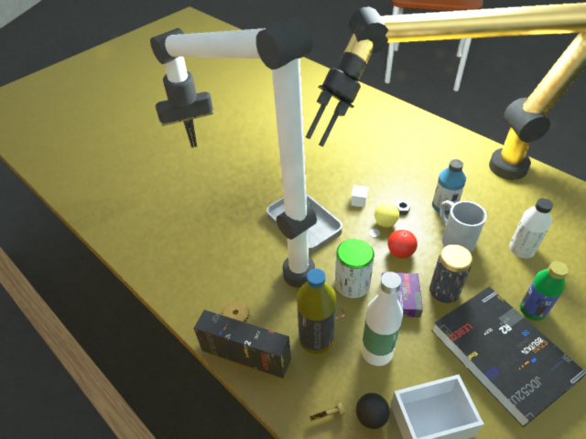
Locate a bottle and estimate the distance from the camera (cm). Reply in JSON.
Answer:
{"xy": [316, 313], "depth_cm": 79.2}

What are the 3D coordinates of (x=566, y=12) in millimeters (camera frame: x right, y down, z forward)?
(543, -412, 944)

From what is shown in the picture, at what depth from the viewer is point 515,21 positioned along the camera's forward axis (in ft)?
3.173

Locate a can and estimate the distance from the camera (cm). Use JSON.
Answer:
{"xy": [353, 268], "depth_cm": 90.0}

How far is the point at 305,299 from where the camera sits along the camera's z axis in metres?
0.792

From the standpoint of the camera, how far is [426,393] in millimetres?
814

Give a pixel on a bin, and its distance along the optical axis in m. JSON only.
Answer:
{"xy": [436, 411], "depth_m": 0.815}

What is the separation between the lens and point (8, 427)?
1.470 m

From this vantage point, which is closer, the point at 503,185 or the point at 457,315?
the point at 457,315

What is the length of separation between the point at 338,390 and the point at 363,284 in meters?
0.211

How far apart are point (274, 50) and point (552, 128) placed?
2.206 metres

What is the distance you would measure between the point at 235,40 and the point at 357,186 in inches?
21.43

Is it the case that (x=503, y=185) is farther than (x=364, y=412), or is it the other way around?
(x=503, y=185)

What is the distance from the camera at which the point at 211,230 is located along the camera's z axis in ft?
3.680

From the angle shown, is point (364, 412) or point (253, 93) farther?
point (253, 93)

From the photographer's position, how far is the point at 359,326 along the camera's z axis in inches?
36.81

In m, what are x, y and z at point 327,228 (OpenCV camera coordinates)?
(0.080, 0.020, 1.108)

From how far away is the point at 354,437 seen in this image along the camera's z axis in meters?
0.794

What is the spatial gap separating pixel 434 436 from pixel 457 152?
0.784 m

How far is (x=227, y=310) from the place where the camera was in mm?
961
